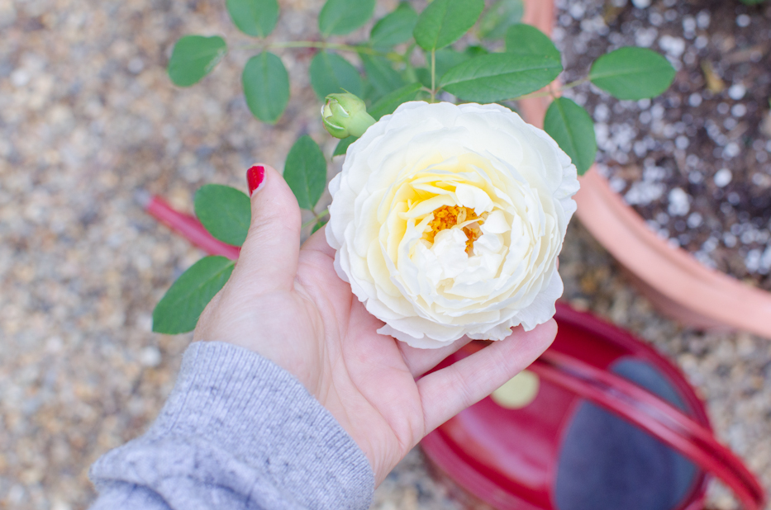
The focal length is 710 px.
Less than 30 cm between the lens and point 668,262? no
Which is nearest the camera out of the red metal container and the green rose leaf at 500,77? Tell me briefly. The green rose leaf is closer.
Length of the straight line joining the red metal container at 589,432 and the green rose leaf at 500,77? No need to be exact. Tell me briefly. Best guess: 30 cm.
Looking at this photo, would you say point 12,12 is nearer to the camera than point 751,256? no
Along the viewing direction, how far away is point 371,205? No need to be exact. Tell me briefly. Around 26 cm.
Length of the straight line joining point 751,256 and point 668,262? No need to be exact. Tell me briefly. It's about 7 cm.
